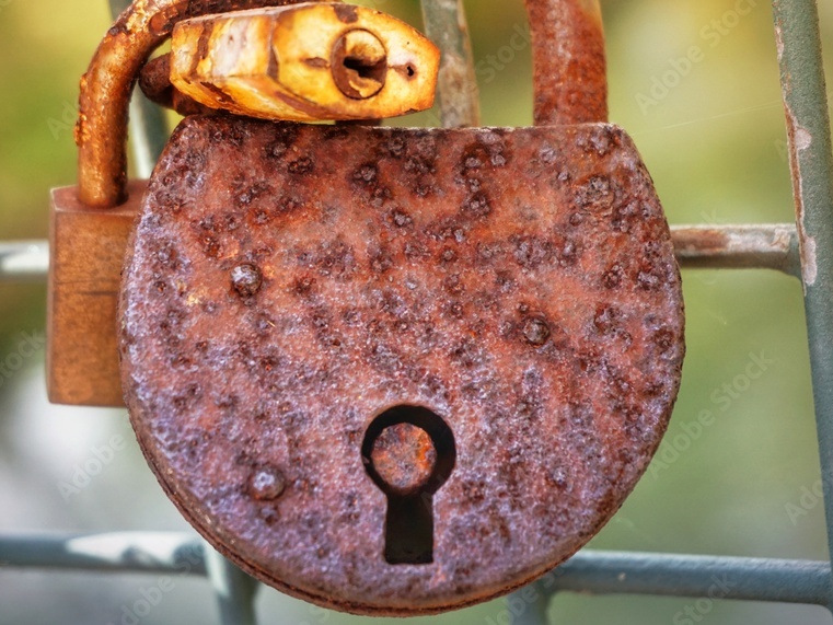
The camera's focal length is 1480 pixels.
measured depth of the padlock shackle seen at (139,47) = 0.162 m
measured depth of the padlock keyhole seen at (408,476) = 0.157 m
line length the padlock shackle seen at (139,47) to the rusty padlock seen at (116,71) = 0.004 m
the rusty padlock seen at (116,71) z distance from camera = 0.164 m
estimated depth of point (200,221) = 0.160 m
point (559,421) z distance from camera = 0.159 m
